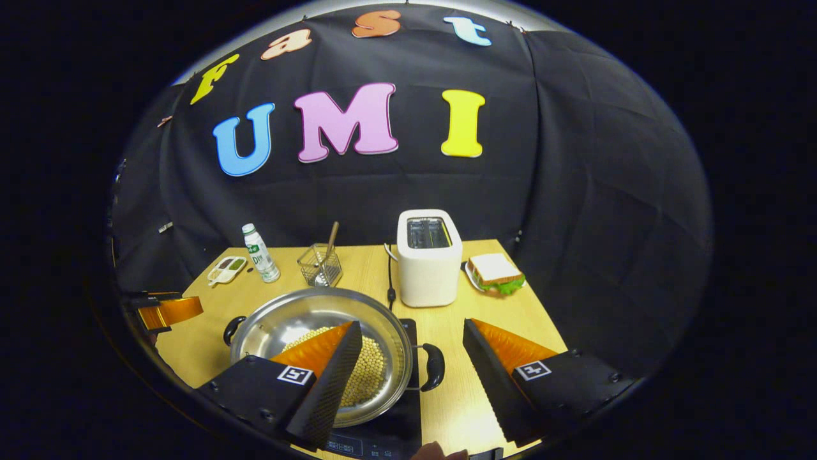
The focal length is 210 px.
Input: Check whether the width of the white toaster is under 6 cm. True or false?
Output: false
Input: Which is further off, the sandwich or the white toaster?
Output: sandwich
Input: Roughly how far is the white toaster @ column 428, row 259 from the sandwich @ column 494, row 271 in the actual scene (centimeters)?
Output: 19.0
